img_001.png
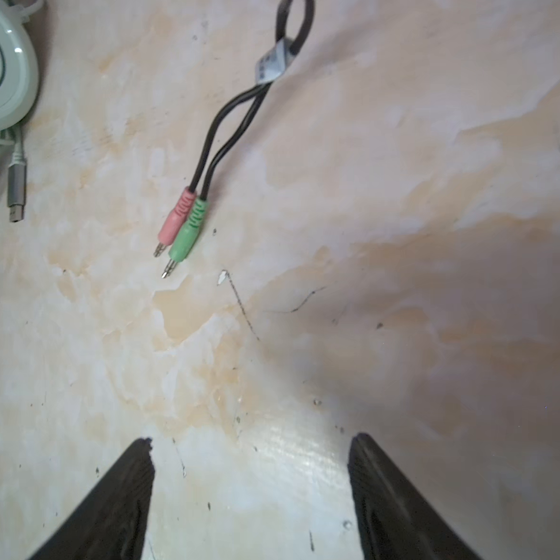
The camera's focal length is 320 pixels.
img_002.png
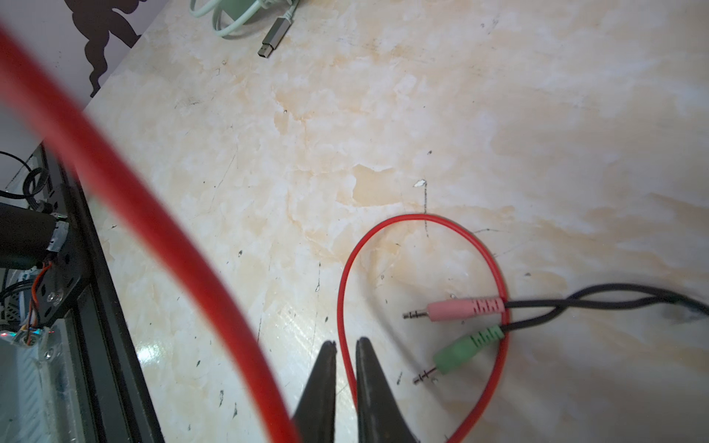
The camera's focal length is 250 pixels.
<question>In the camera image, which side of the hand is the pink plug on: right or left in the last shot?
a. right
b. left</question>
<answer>a</answer>
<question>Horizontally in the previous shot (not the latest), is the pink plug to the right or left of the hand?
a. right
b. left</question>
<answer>b</answer>
